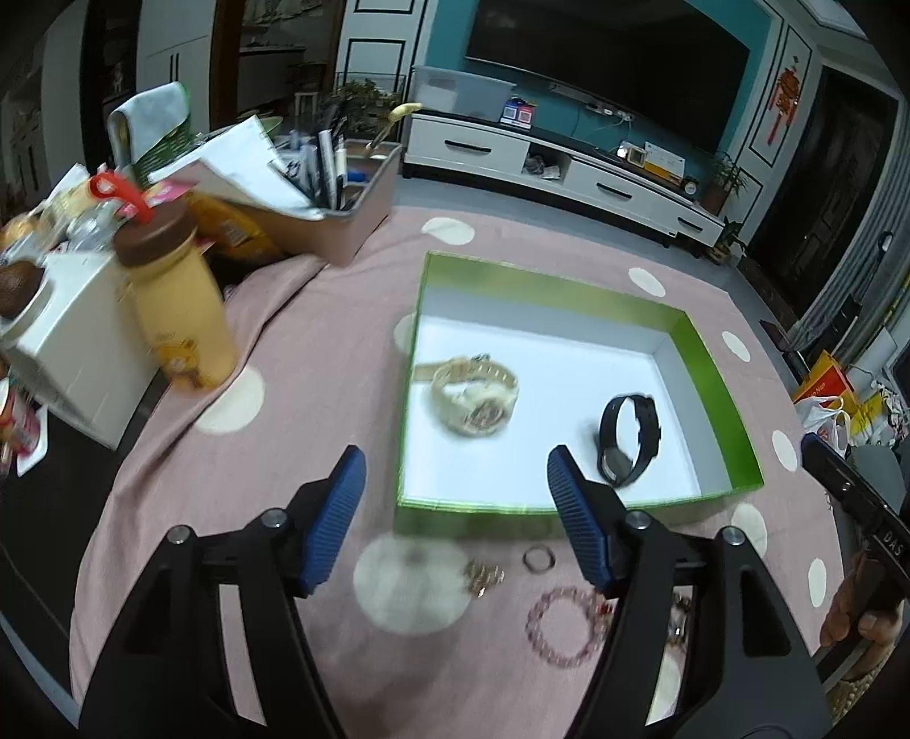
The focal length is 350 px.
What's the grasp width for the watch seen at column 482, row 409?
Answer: 6.1 centimeters
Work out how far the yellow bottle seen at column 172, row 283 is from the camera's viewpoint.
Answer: 16.2 centimeters
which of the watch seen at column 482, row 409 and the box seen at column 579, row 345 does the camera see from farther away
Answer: the box
